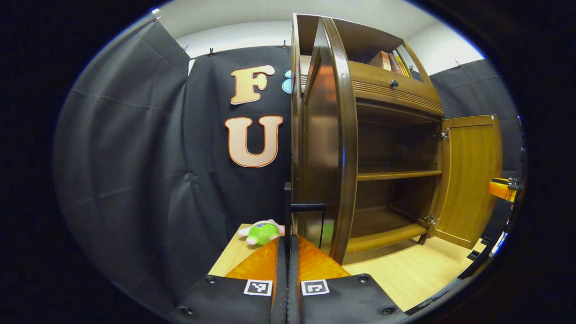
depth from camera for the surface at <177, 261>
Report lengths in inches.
20.7 inches

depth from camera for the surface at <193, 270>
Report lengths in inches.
23.2 inches

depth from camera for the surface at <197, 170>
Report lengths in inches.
32.0 inches

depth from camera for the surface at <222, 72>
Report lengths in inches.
34.6 inches

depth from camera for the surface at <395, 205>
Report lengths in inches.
28.0 inches

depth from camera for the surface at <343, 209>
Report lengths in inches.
4.8 inches

